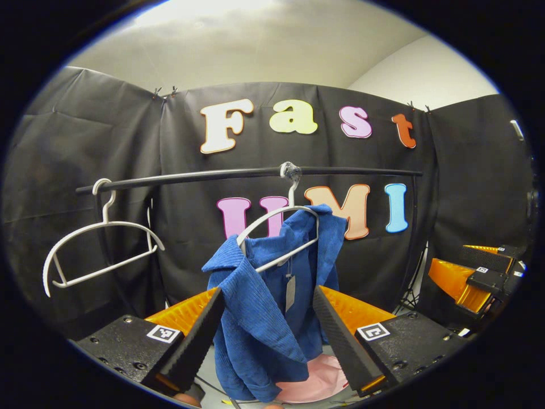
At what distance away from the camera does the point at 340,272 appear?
75.7 cm

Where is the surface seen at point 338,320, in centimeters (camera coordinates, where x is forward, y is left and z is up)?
(8.3, -4.0, -7.8)

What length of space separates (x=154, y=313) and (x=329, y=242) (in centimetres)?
87.0

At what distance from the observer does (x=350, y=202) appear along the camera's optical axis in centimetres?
76.7

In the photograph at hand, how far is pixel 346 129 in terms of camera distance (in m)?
0.784

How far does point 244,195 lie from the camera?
77.7 centimetres

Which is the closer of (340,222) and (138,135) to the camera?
(340,222)

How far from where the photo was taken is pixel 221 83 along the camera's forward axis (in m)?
0.894

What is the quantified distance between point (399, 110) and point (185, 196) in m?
1.332

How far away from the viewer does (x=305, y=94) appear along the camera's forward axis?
0.798 m

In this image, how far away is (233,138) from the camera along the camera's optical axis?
78.0cm

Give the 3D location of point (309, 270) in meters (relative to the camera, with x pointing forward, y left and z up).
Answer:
(0.383, -0.084, -0.169)

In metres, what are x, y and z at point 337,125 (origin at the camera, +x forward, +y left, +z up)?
(0.783, -0.324, 0.447)

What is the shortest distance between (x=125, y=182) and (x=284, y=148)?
0.664 metres

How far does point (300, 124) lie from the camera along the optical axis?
2.565ft

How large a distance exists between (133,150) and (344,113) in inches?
41.36

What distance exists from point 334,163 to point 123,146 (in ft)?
3.141

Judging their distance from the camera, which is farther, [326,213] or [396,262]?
[396,262]

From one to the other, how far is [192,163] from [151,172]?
213 mm

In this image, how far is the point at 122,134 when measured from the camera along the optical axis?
0.540m

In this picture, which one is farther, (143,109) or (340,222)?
(143,109)

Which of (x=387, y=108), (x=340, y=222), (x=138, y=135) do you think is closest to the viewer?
(x=340, y=222)

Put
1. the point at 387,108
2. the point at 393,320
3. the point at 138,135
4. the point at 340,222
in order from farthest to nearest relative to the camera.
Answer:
the point at 387,108, the point at 138,135, the point at 340,222, the point at 393,320
